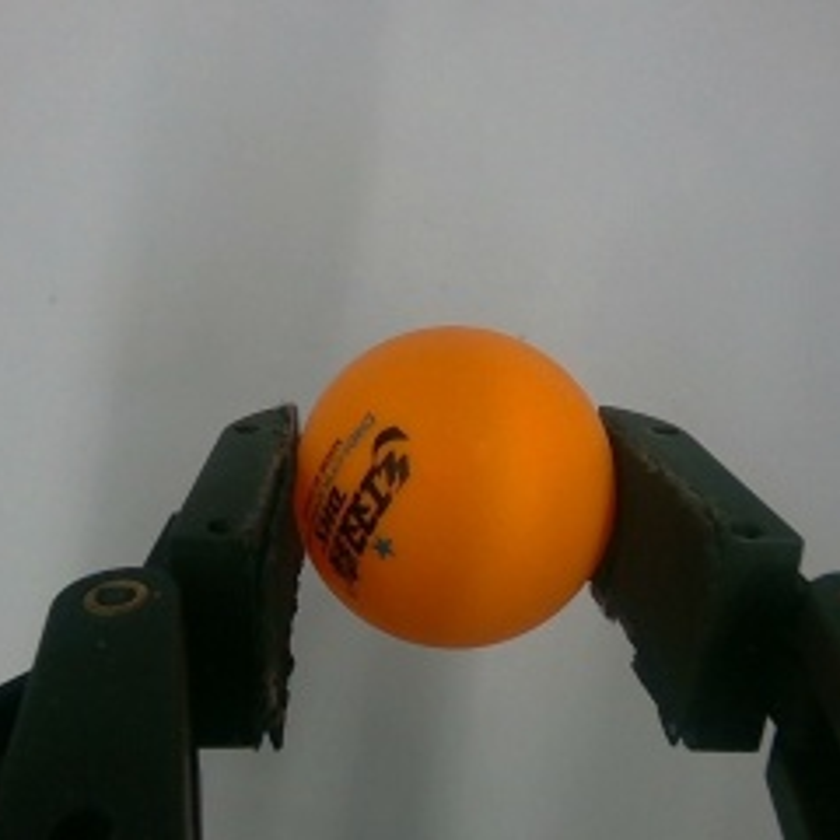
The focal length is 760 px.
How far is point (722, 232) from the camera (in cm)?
18.7
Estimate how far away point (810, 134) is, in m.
0.186
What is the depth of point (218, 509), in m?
0.075
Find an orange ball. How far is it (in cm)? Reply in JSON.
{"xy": [456, 463], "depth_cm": 7.3}
